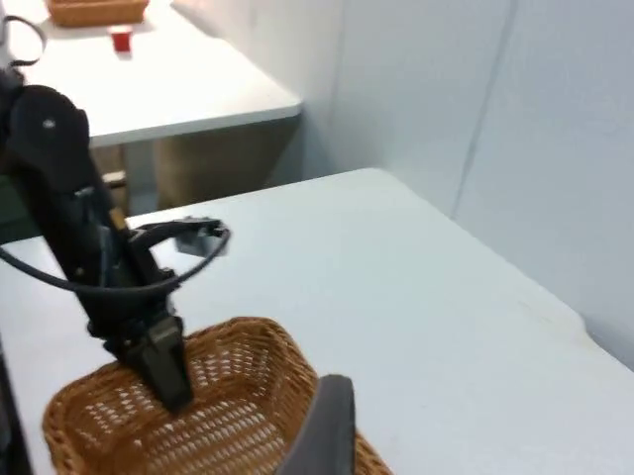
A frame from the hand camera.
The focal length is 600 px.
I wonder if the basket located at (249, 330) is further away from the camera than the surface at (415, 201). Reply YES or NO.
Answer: NO
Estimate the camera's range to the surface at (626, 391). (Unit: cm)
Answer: 73.5 cm
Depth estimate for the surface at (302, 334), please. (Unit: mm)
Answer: 754 mm
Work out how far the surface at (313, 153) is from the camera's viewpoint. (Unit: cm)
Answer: 135.4 cm
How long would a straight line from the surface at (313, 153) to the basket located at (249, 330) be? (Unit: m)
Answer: 0.872 m
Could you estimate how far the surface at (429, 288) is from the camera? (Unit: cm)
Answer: 85.9 cm
